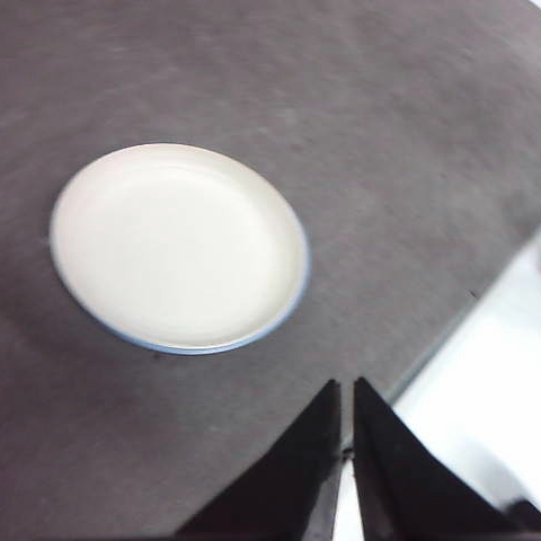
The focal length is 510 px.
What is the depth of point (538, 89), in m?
0.805
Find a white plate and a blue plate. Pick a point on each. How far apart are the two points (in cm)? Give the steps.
White plate: pixel (176, 244), depth ≈ 46.2 cm
Blue plate: pixel (300, 287), depth ≈ 47.2 cm
Gap in the image plane ≈ 11.7 cm
Depth gap = 47.2 − 46.2 = 1.0 cm
Total distance = √(gap in the image plane² + depth gap²) = √(11.7² + 1.0²) = 11.7 cm
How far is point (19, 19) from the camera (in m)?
0.542
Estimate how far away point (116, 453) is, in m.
0.366
